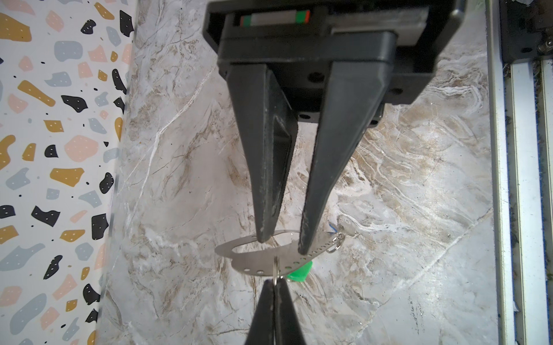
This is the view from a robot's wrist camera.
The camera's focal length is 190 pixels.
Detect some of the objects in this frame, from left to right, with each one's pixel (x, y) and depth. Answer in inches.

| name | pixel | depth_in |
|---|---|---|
| green plastic object | [300, 275] | 4.7 |
| flat metal tool | [335, 65] | 2.8 |
| terrazzo pattern board | [415, 264] | 10.7 |

